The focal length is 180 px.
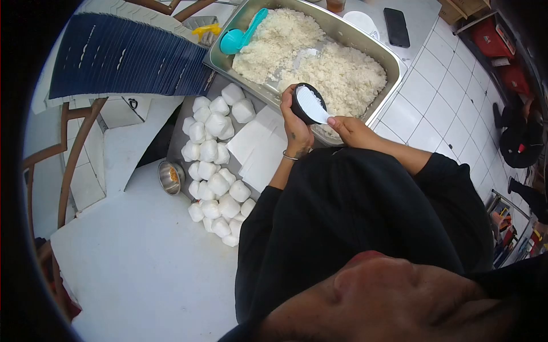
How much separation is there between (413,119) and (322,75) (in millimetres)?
1197

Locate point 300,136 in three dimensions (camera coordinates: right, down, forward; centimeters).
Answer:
(1.4, -6.6, 33.8)

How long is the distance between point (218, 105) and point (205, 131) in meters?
0.11

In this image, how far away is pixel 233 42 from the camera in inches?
16.88

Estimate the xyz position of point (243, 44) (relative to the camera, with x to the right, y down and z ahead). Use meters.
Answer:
(-0.159, -0.400, 0.435)

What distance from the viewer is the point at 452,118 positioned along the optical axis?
1.06 m

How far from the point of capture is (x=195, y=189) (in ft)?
2.21

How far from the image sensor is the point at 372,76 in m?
0.41

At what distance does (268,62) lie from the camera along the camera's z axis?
482 mm

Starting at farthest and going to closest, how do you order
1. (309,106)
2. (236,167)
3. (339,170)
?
(236,167) > (309,106) > (339,170)

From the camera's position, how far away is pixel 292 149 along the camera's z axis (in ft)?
1.16

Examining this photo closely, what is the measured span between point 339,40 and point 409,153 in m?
0.43

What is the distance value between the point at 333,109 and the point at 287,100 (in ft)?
0.74

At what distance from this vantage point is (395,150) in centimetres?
29.0

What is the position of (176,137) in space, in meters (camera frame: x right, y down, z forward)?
(-0.538, -0.147, 0.668)

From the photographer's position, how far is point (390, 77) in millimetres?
407

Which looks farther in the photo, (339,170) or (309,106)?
(309,106)

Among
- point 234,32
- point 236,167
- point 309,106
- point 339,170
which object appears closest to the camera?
point 339,170

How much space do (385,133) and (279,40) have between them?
3.791ft

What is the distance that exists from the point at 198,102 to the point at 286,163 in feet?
1.56

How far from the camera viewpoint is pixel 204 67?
47.5 cm
